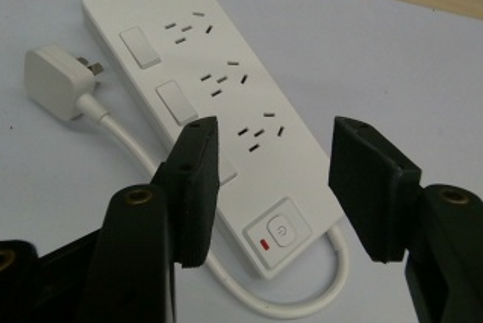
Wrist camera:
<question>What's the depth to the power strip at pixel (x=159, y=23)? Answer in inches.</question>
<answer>Estimated at 8.8 in.</answer>
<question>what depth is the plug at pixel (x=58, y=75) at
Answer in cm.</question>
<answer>About 18.2 cm.</answer>
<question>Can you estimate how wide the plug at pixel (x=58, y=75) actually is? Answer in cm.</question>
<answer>Best guess: 4.0 cm.</answer>
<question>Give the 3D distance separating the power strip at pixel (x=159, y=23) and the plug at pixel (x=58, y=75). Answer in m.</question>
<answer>About 0.075 m apart.</answer>
